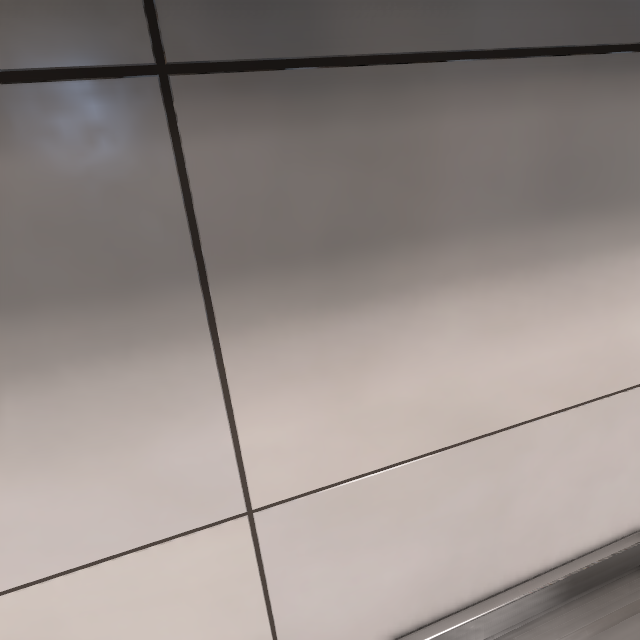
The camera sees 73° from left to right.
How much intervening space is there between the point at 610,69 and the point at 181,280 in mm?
299

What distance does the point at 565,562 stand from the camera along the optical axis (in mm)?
566

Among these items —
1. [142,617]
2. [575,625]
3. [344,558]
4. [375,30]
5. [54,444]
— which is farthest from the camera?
[575,625]

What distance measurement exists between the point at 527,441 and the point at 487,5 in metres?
0.361

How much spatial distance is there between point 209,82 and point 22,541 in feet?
0.988

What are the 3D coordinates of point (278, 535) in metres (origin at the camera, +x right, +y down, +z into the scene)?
(-0.034, 0.179, 0.358)

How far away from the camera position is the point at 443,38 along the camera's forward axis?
9.20 inches

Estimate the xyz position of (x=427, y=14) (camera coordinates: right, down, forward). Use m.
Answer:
(0.056, -0.160, 0.226)

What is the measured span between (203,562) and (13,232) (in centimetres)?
27.6

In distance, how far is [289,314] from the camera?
0.274 m

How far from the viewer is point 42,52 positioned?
182 millimetres

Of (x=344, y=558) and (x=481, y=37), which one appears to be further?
(x=344, y=558)

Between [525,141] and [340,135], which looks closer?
[340,135]

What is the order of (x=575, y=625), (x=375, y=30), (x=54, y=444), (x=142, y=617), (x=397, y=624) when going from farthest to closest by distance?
1. (x=575, y=625)
2. (x=397, y=624)
3. (x=142, y=617)
4. (x=54, y=444)
5. (x=375, y=30)

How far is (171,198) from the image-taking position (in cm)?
22.2

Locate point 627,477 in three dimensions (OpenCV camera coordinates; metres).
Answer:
(0.372, 0.191, 0.522)

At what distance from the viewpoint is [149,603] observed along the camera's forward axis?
1.121 ft

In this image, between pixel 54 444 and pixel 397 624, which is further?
pixel 397 624

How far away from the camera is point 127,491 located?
0.290 m

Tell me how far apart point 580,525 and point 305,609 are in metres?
0.358

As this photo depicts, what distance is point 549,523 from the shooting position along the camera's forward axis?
0.506 m

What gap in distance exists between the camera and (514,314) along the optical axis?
34.1 cm

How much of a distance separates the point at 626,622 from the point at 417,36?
0.718 m
